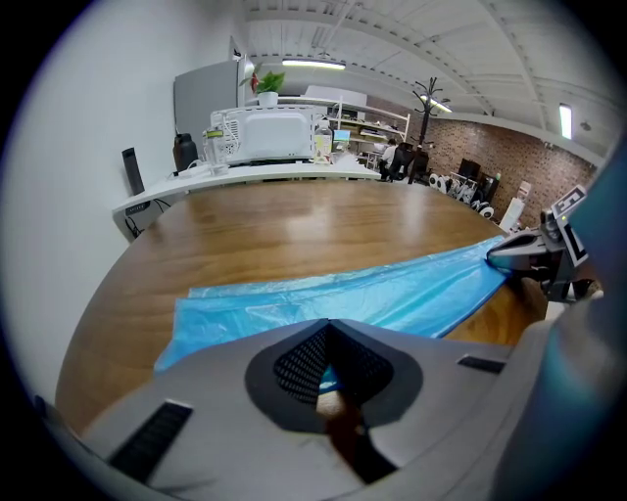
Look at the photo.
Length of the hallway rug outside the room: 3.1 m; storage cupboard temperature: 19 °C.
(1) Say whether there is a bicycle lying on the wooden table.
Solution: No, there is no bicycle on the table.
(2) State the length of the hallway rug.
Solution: 3.1 m
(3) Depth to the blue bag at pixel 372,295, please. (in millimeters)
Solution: The depth is 140mm.
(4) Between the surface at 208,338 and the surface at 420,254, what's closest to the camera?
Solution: Going with the surface at 208,338.
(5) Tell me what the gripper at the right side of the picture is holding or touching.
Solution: A piece of blue plastic
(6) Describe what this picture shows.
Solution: A fisheye view from a gripper shows a wooden table with a blue plastic bag or sheet on it, another gripper at the right, and a room with a white counter, a potted plant and a brick wall behind.
